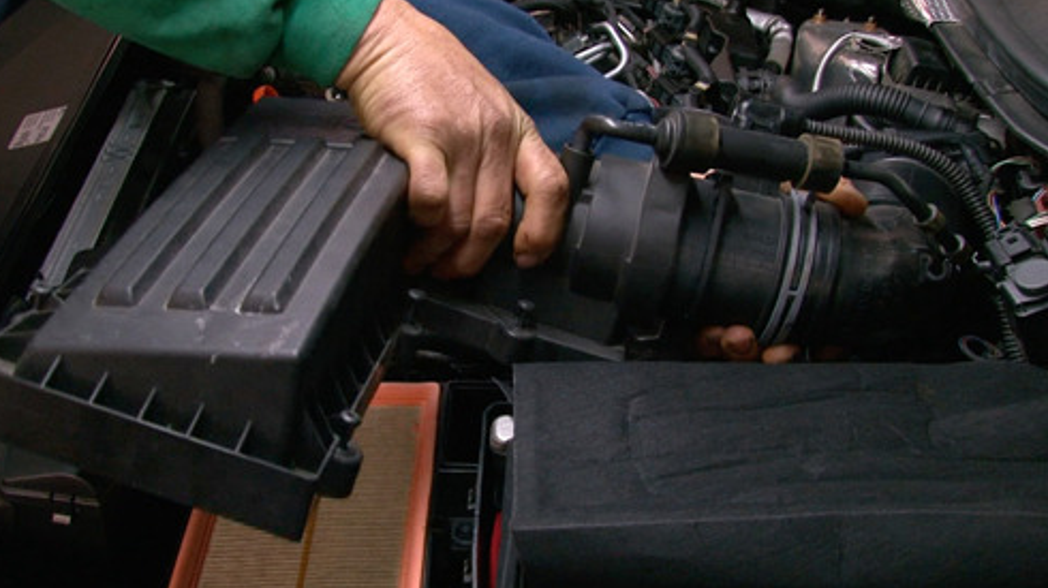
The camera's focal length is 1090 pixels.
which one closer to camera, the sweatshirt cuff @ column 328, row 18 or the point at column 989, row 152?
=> sweatshirt cuff @ column 328, row 18
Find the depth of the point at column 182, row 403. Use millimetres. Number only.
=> 562
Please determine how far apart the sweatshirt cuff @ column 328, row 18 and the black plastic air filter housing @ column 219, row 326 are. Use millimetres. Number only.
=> 224
